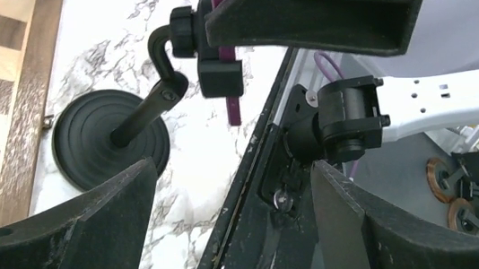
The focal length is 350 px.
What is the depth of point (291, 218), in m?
0.455
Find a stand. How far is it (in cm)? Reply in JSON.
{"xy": [111, 129], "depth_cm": 34.4}
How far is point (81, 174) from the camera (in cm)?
31.5
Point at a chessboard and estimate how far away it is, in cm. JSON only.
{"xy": [9, 9], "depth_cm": 31.4}
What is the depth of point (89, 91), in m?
0.358
